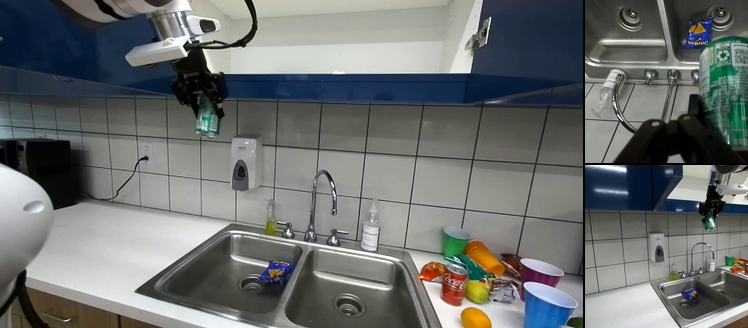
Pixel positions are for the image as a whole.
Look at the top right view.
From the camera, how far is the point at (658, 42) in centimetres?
85.8 centimeters
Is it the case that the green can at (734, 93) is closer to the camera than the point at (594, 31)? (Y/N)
Y
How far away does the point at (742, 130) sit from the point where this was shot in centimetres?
12.0 centimeters
